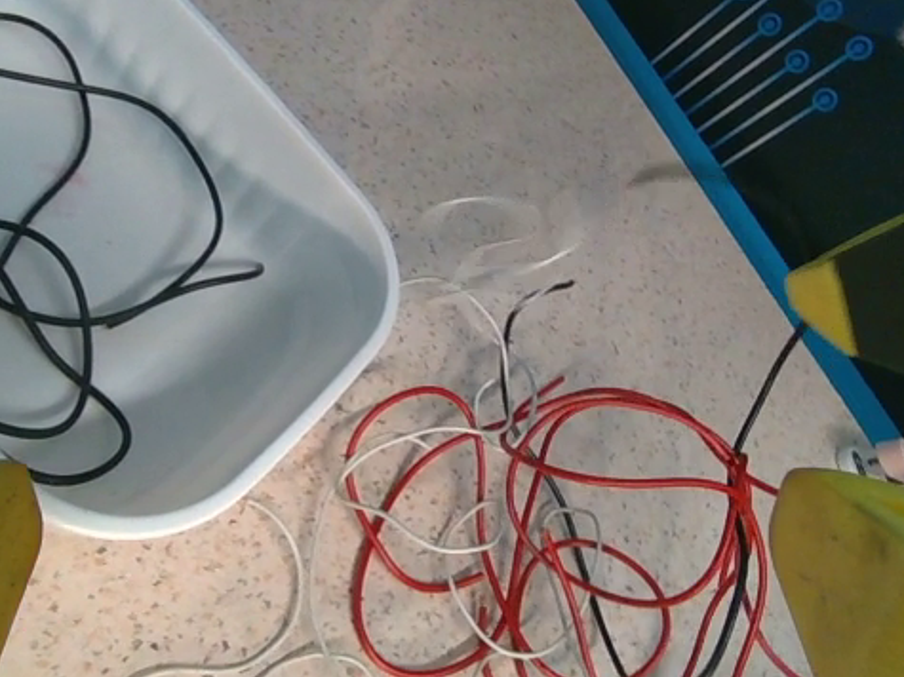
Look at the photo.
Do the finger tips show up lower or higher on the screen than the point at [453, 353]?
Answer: lower
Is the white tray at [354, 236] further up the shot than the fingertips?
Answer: yes
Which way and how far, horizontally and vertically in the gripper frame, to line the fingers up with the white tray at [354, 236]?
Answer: 0.8 inches left / 2.4 inches down
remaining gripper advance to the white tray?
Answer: 7.7 inches
